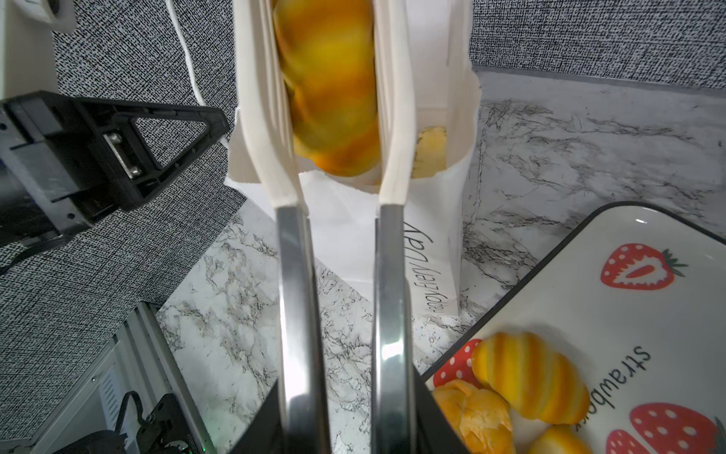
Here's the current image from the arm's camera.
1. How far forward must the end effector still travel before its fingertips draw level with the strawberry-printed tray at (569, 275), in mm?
Approx. 160 millimetres
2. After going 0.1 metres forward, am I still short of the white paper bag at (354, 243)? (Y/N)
N
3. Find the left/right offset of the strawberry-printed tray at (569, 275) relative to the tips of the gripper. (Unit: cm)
Right: 24.4 centimetres
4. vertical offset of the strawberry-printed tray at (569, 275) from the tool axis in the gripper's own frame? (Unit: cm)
Down: 9.2 centimetres
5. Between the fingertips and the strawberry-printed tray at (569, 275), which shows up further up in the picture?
The strawberry-printed tray at (569, 275)
